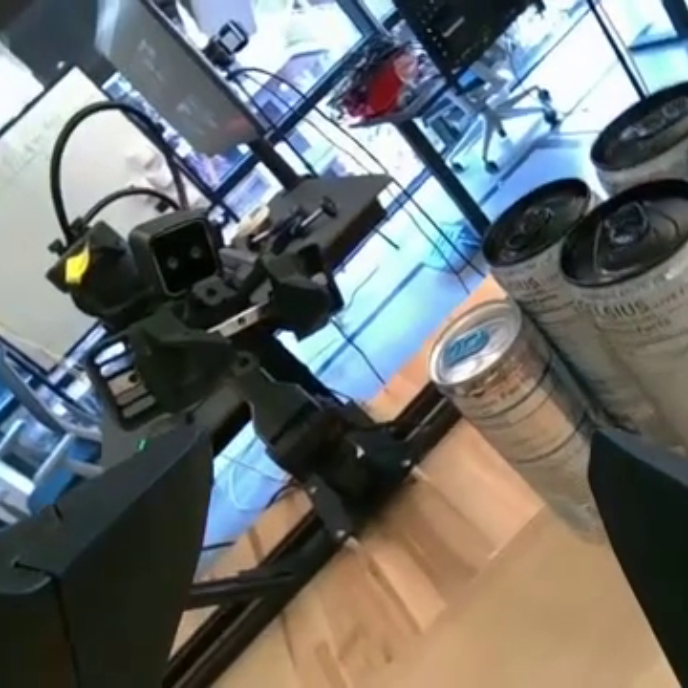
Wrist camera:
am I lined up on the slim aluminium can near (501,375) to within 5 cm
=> no
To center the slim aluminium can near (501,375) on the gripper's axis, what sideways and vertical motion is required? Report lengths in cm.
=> Shift 5.1 cm to the right and 5.1 cm down.
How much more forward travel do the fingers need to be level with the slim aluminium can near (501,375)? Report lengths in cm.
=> About 15.0 cm, forward only.
